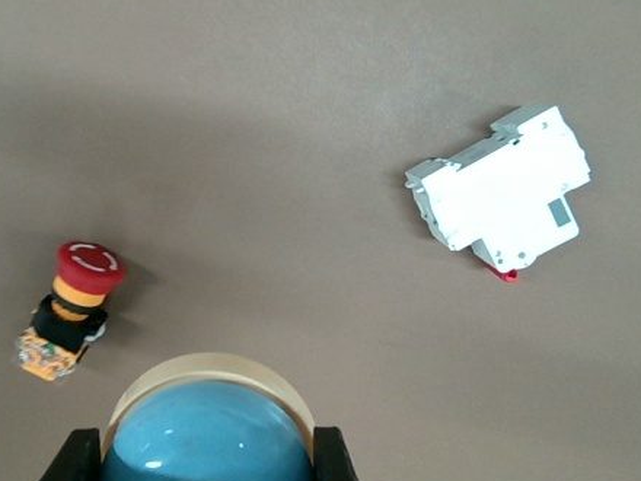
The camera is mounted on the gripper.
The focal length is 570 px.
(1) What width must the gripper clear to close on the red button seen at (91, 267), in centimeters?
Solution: 3.6cm.
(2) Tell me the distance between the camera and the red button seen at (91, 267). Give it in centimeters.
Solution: 30.4cm.
